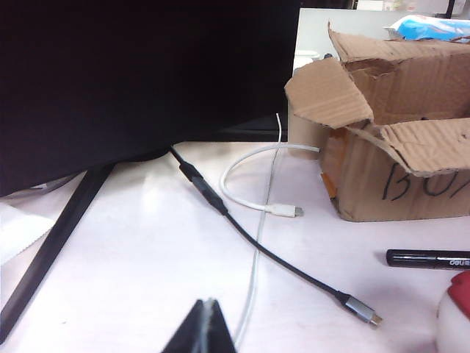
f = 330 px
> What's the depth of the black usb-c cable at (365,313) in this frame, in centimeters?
25.1 cm
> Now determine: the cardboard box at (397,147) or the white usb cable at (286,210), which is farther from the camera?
the white usb cable
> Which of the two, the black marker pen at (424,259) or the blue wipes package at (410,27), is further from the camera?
the blue wipes package
